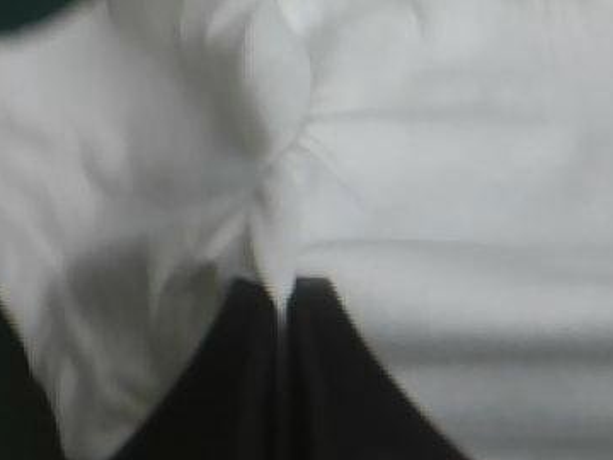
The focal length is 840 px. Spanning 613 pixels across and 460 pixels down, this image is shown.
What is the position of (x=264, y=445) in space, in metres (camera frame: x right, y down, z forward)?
(-0.004, 0.021, 0.088)

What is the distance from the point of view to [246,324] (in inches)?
4.03

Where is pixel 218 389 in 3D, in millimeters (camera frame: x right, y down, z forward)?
(-9, 16, 89)

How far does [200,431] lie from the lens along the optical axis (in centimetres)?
8.2

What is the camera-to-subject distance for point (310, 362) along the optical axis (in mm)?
95

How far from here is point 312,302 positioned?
0.109 metres

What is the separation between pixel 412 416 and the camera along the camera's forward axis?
0.280ft

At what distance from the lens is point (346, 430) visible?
82 mm

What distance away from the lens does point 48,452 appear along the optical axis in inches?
10.13

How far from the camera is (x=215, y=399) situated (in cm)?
8.7

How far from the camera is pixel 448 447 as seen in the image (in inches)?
3.16
